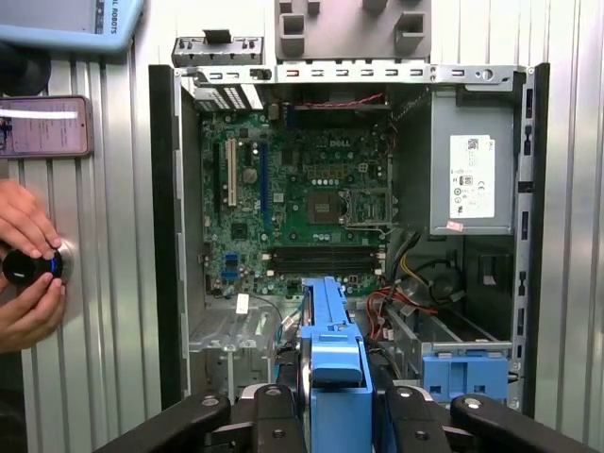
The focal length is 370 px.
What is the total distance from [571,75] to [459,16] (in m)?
0.173

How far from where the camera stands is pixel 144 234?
51.4 cm

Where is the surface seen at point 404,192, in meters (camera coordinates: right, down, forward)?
(0.121, -0.046, 0.438)

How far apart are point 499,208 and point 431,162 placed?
78 mm

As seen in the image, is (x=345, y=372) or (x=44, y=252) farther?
(x=44, y=252)

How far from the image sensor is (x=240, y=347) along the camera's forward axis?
36.5 cm

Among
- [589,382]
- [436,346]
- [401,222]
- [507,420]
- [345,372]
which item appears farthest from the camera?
[589,382]

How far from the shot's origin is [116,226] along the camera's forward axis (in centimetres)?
51.3

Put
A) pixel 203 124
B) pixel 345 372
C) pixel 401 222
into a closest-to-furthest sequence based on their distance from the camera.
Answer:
pixel 345 372
pixel 401 222
pixel 203 124

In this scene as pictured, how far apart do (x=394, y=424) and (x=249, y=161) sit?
42.2cm

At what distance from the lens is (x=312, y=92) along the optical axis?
1.134ft

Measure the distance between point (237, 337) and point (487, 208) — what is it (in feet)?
0.925

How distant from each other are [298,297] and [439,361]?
8.26 inches

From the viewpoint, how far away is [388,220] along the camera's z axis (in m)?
0.475

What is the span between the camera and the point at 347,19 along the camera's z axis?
1.600 ft

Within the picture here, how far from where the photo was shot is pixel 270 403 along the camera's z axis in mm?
105

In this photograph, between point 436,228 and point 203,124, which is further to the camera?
point 203,124

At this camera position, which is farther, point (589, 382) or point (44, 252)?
point (589, 382)

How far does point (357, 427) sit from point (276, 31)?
0.485 m

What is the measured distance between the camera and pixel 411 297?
509mm

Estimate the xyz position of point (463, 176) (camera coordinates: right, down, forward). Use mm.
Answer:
(153, -51, 351)

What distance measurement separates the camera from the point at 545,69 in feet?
1.080

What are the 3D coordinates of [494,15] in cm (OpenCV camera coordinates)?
(25.8, -28.8, 49.3)
